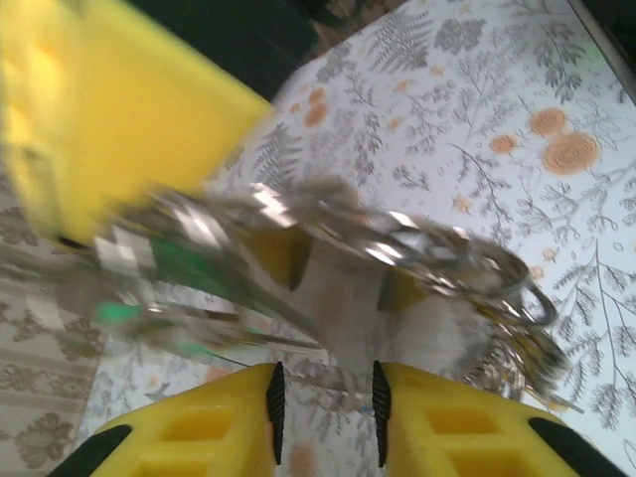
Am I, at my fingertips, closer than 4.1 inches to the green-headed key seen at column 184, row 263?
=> yes
